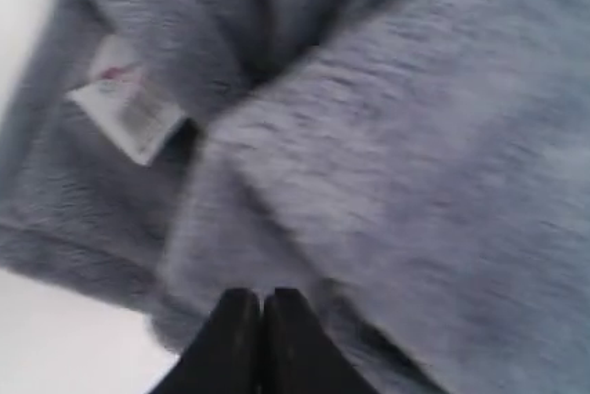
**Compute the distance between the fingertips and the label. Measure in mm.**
130

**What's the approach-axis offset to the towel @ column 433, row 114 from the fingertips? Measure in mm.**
15

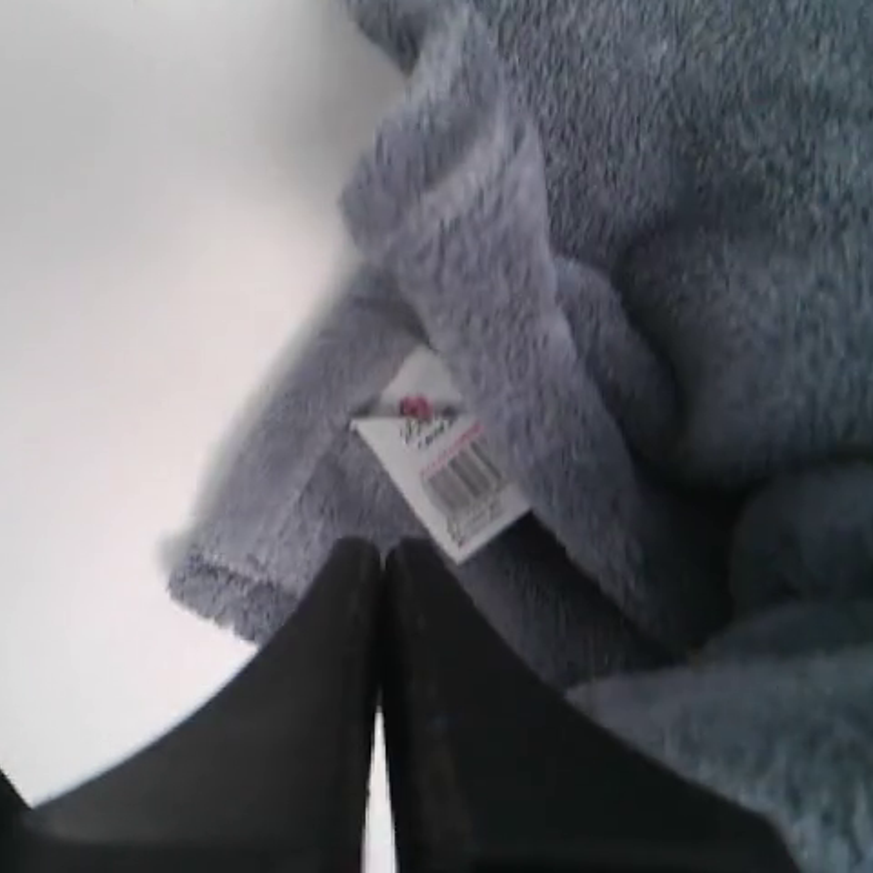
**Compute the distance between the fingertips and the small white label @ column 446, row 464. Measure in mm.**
87

